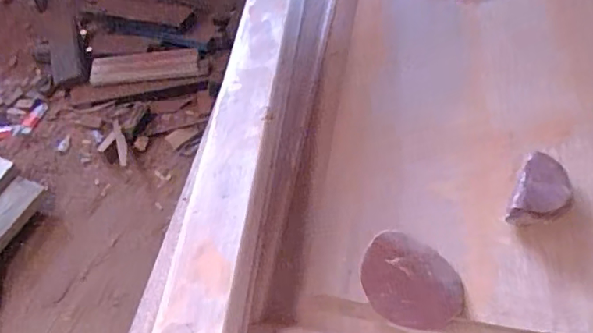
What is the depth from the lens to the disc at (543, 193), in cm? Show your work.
Edge pixels: (538, 151), (538, 222)
Actual size across the view ~ 6.5 cm
Size in pixels = 222 - 151 = 71 px
Focal length ~ 520 px
Depth = focal length * actual size / size in pixels = 520 * 6.5 / 71 = 47.6 cm
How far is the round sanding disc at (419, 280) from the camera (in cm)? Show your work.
Edge pixels: (360, 281), (462, 282)
Actual size across the view ~ 8.4 cm
Size in pixels = sqrt((462 - 360)**2 + (282 - 281)**2) = 102 px
Depth = focal length * actual size / size in pixels = 520 * 8.4 / 102 = 42.8 cm
